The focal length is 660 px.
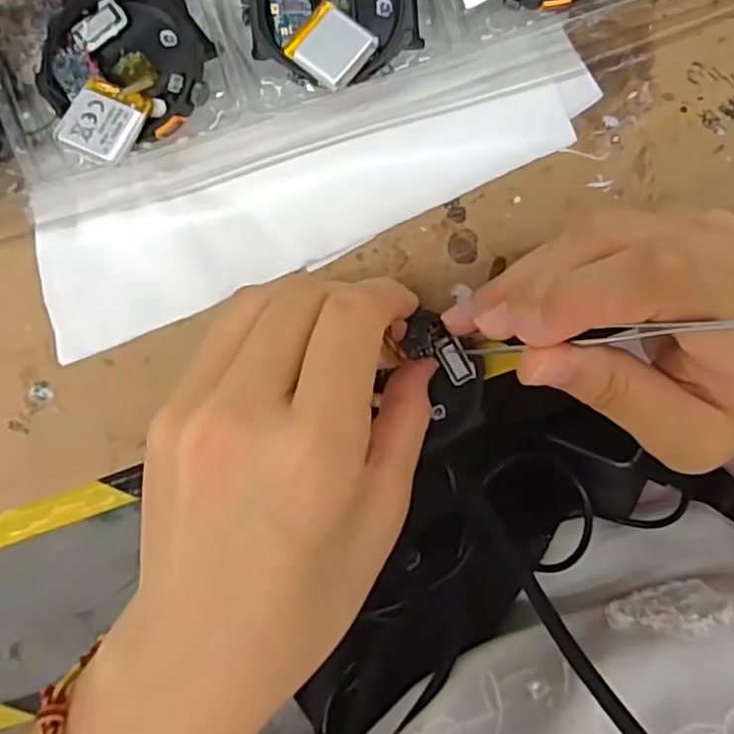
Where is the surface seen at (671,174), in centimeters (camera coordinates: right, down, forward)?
(11.3, -7.2, 22.1)

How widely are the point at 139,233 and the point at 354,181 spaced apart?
80 millimetres

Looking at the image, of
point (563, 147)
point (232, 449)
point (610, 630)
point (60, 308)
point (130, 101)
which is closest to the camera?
point (232, 449)

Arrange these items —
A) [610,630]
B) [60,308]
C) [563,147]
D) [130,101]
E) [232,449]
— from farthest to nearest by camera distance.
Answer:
1. [610,630]
2. [60,308]
3. [563,147]
4. [130,101]
5. [232,449]

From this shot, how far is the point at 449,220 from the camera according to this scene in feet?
0.771

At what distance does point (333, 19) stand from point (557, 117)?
0.087 meters

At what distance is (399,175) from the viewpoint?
0.757ft

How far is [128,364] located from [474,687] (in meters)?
0.203

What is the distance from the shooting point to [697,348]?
0.162m

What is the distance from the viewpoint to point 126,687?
20.6cm

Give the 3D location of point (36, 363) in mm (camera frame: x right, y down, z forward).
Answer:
(-120, -6, 265)

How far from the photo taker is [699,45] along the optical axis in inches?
8.31

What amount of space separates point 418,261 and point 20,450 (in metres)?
0.163

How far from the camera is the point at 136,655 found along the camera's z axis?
0.201 metres

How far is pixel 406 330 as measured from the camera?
23.2cm

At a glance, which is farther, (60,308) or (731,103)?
(60,308)

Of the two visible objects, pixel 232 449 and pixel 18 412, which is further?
pixel 18 412

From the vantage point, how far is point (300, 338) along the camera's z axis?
0.180 meters

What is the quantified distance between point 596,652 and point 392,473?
0.507 feet

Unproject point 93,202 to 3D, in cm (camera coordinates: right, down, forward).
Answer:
(-9.8, -6.3, 24.6)

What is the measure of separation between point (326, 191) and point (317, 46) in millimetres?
56

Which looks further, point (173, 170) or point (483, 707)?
point (483, 707)

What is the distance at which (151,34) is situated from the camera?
20.8 centimetres
